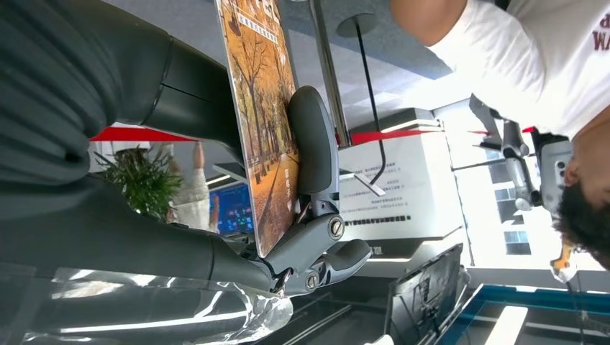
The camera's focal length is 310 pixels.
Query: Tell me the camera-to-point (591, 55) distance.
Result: 58.3cm.
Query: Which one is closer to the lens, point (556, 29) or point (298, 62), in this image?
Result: Point (556, 29).
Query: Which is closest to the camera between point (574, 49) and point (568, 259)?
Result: Point (574, 49).
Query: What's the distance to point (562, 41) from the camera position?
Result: 58.8cm.
